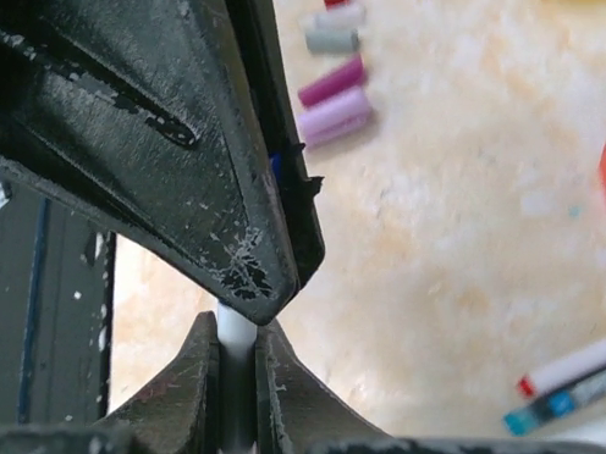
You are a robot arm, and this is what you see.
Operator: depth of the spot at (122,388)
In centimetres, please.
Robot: approximately 29.9 centimetres
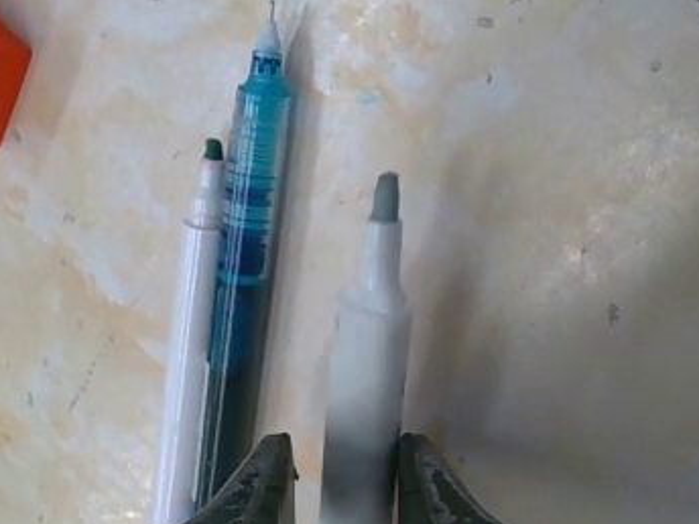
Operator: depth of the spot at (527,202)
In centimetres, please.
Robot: approximately 13.7 centimetres
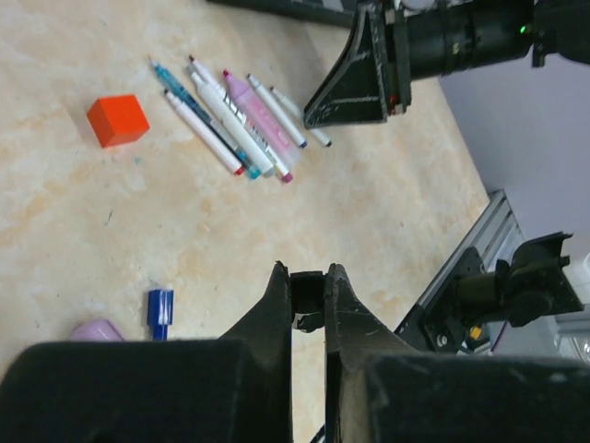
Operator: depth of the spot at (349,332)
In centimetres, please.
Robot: approximately 8.4 centimetres
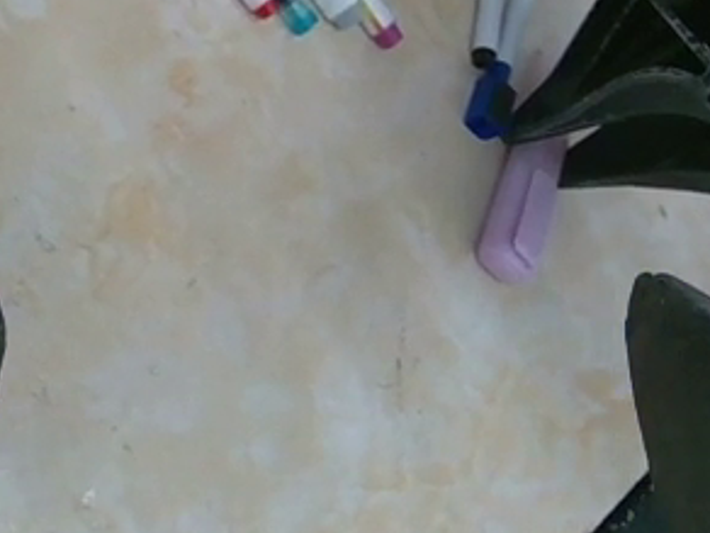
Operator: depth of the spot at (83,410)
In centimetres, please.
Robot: approximately 27.8 centimetres
